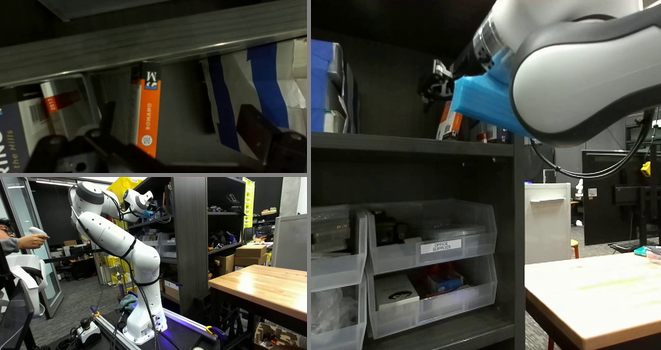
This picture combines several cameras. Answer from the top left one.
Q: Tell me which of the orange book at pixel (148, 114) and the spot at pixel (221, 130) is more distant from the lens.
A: spot at pixel (221, 130)
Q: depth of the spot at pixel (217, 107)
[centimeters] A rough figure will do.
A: 47
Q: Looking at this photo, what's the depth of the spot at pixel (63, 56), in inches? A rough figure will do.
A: 6
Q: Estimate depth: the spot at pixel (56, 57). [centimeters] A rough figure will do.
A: 15
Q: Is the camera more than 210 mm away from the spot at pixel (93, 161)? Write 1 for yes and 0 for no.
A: 0
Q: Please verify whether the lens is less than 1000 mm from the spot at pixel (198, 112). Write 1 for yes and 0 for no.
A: 1
